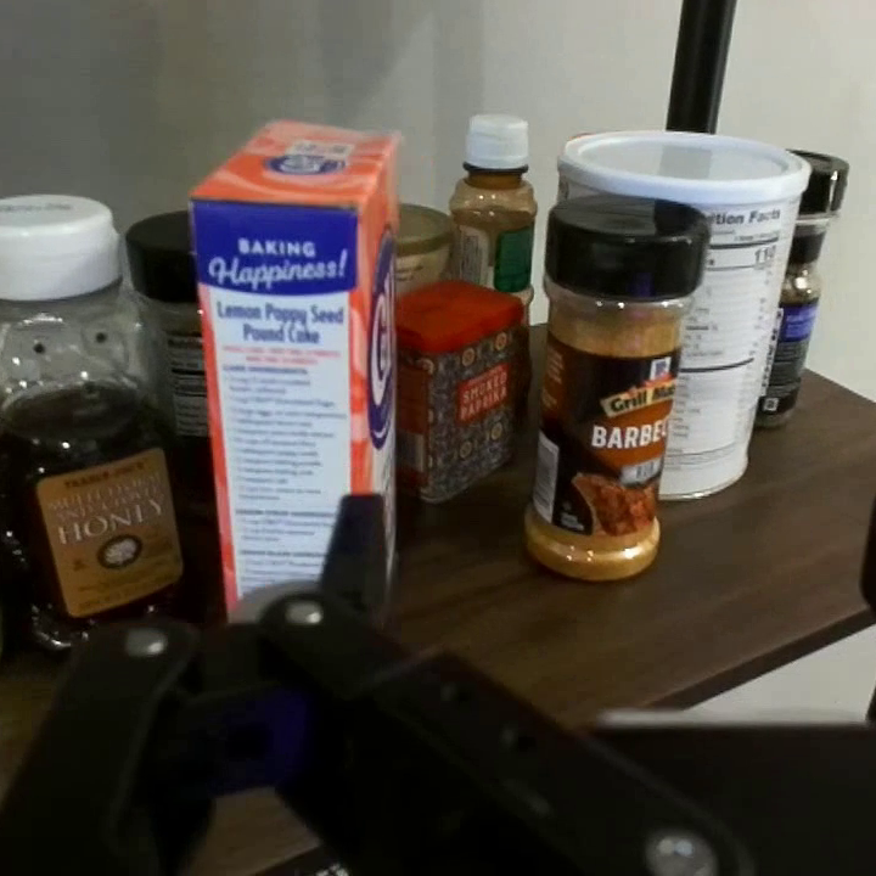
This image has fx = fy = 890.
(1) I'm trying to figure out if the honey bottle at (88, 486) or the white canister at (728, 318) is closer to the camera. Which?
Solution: The honey bottle, it seems.
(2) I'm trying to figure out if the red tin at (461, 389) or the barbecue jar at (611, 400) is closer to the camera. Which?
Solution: The barbecue jar, it seems.
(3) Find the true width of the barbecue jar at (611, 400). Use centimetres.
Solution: The barbecue jar at (611, 400): about 4.7 cm.
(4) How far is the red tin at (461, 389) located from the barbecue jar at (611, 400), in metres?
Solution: approx 0.080 m
